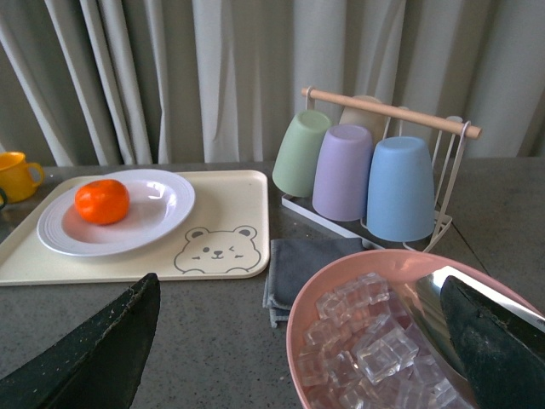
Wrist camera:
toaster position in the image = toaster not visible
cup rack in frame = yes
